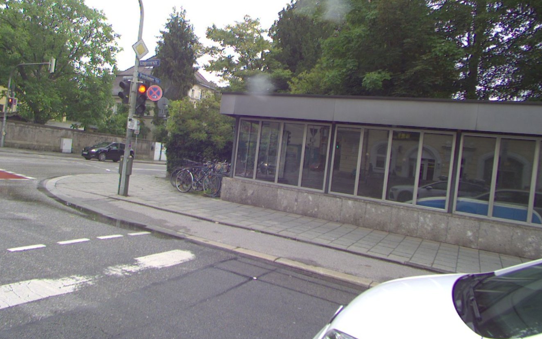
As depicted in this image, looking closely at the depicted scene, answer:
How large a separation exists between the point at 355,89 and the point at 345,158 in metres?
2.34

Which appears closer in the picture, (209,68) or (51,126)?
(209,68)

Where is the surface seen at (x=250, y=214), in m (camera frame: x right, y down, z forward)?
(-0.53, 1.08, 10.15)

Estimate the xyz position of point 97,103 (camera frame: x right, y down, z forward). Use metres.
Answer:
(-14.04, -5.13, 31.31)

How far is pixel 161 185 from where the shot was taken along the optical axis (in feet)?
47.5

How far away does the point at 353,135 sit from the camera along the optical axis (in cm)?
1437

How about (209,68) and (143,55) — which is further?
(209,68)

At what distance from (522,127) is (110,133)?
32.2 m

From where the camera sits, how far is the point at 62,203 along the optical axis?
8723mm

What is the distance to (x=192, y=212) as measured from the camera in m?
9.36

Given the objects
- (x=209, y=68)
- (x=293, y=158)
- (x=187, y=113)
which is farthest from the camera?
(x=209, y=68)

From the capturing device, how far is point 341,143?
570 inches

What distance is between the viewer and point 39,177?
12.8 m

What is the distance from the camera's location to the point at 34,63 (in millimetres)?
27661

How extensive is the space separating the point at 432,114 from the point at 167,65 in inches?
1616

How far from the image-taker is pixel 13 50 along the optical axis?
78.0 ft

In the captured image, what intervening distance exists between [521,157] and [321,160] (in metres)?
5.91

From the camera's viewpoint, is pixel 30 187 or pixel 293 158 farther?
pixel 293 158

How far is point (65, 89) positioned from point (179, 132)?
62.5 ft

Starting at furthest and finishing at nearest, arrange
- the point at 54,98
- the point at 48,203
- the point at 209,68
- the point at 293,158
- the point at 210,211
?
the point at 54,98, the point at 209,68, the point at 293,158, the point at 210,211, the point at 48,203

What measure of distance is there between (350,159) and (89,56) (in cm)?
2705

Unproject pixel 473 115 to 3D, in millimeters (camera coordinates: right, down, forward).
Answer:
(4149, -1076, 8750)

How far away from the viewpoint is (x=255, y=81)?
22090 mm
